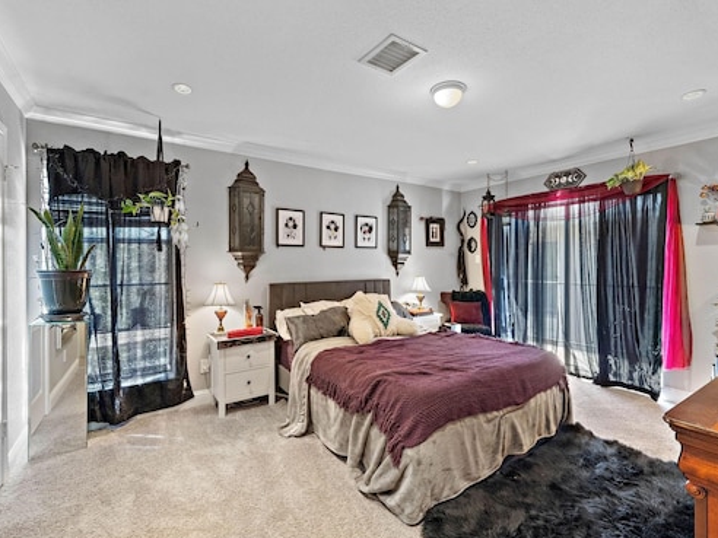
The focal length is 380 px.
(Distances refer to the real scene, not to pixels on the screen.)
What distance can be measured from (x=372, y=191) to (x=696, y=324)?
3567 millimetres

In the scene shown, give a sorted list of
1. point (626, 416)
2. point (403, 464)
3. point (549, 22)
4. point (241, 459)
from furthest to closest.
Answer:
point (626, 416), point (241, 459), point (403, 464), point (549, 22)

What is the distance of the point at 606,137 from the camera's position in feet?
12.1

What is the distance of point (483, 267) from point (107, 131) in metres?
4.70

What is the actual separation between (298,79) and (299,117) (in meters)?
0.66

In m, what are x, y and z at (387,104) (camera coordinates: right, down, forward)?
(0.21, -1.26, 2.87)

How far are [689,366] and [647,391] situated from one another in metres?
0.44

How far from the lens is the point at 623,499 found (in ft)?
7.36

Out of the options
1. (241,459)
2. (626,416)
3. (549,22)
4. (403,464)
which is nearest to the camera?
(549,22)

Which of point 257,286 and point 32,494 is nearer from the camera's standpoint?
point 32,494

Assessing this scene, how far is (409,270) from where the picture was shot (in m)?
5.38

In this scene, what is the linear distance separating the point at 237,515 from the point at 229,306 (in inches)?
82.0

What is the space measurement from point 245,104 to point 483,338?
2910mm

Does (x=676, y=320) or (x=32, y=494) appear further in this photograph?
(x=676, y=320)

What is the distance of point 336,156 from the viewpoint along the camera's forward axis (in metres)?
4.30

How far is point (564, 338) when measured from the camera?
15.0 ft

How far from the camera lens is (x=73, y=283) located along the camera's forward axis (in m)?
2.58

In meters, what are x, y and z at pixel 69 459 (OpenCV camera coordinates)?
(-1.98, 1.30, 2.66)

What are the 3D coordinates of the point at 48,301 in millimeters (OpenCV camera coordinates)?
(-2102, 210, 2586)

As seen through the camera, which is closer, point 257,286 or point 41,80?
point 41,80

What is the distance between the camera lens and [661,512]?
83.8 inches

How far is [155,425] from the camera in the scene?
10.6ft

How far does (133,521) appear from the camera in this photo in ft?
6.80
